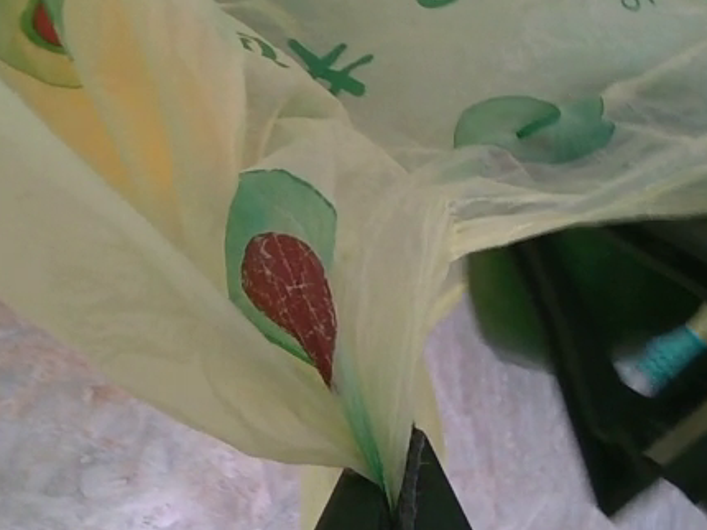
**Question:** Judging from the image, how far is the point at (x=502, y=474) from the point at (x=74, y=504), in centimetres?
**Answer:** 23.4

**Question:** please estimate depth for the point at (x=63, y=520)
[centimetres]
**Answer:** 23.4

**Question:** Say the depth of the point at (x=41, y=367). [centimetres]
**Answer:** 22.9

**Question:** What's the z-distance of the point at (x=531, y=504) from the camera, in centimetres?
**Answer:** 39.0

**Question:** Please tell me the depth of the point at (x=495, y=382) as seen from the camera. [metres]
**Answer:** 0.370

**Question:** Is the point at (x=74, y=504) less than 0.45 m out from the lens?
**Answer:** yes

